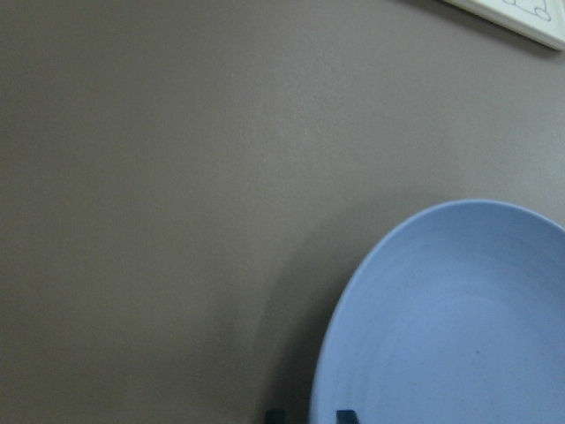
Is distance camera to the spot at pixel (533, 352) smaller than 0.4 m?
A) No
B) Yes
B
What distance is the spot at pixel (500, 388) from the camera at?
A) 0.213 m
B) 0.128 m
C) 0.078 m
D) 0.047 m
A
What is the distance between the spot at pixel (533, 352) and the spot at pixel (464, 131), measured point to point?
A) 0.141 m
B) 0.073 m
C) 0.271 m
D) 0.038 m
A
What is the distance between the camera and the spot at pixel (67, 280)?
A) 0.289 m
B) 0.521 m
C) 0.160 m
C
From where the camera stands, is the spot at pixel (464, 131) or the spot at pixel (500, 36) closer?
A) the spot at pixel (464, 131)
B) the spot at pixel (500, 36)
A
